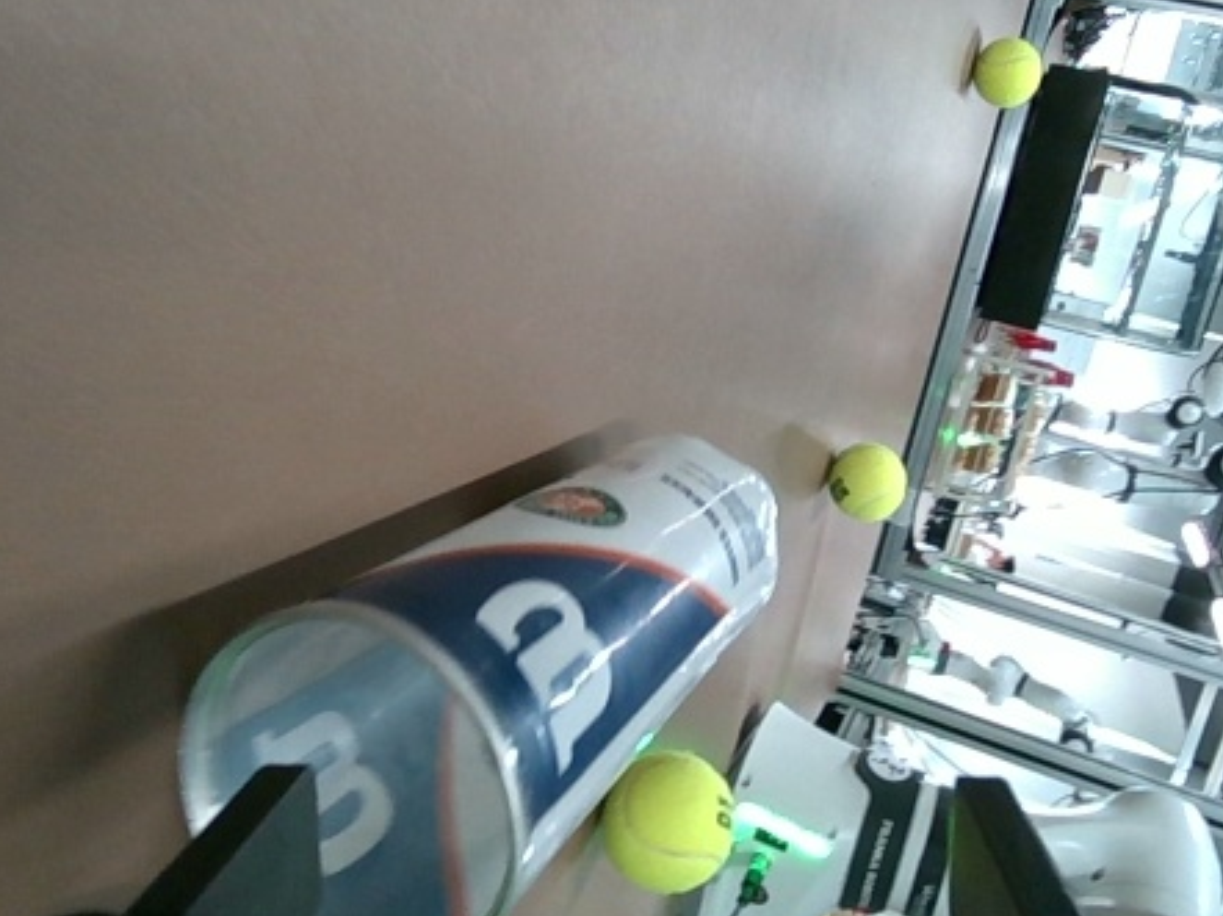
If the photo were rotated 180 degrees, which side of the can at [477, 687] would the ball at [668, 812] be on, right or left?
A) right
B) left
B
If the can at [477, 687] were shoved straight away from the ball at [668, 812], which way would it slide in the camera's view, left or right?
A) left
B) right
A
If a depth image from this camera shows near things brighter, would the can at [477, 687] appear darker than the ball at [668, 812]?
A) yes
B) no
B
